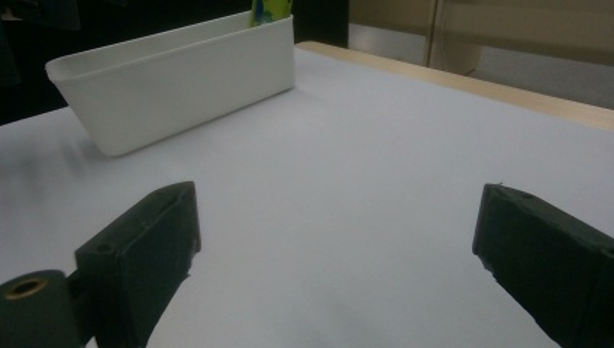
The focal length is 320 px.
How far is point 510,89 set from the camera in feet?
1.438

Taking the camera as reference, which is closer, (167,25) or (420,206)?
(420,206)

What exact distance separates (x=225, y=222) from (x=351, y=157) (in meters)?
0.135

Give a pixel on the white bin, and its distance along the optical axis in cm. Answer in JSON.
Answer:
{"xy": [180, 77], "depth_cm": 34.6}

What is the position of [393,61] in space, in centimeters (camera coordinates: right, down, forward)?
(15.5, -20.0, 56.3)

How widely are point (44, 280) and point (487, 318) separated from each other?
0.668 ft

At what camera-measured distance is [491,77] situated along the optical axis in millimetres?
2010

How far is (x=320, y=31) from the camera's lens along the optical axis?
1.125m

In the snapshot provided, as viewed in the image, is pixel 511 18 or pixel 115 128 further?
pixel 511 18

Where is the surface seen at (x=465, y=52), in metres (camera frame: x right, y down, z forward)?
(0.970, -0.736, 1.909)

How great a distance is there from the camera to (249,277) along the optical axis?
0.215 meters

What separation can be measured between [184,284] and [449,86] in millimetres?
433

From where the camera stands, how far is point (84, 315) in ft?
0.180

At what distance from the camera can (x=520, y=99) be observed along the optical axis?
0.410 m

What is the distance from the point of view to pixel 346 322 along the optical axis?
0.185m

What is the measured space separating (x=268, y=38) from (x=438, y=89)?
0.747ft

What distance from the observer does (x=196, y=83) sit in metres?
0.360

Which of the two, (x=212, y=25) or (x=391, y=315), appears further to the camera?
(x=212, y=25)
